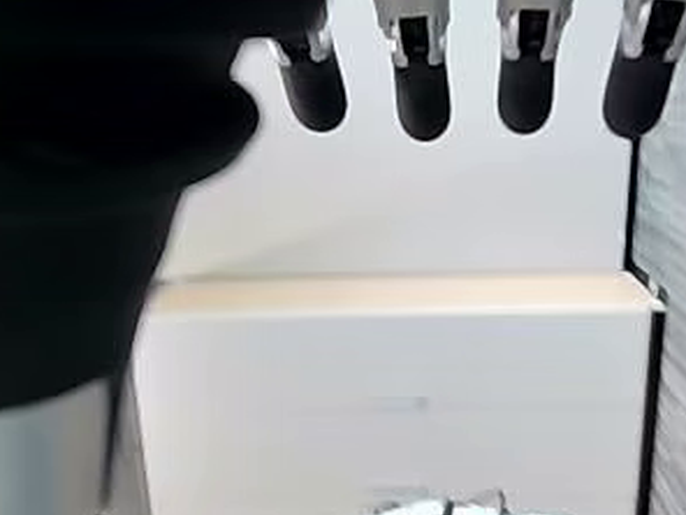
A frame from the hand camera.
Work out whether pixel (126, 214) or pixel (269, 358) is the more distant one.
pixel (269, 358)

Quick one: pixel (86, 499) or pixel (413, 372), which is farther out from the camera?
pixel (413, 372)

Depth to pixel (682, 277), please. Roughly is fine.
2.2 m

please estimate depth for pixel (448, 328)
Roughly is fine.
2.5 m

